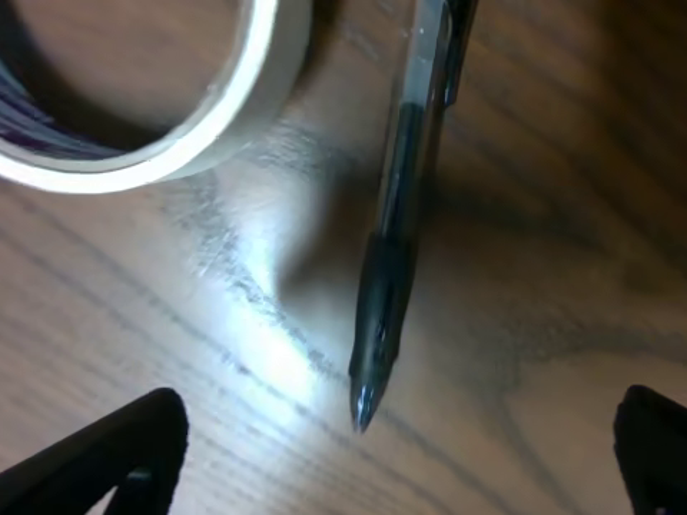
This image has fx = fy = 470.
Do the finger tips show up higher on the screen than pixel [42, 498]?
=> Yes.
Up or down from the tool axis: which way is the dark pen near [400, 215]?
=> It's up.
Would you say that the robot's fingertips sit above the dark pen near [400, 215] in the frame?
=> No.
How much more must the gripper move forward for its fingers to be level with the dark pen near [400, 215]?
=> Around 0.035 m forward.
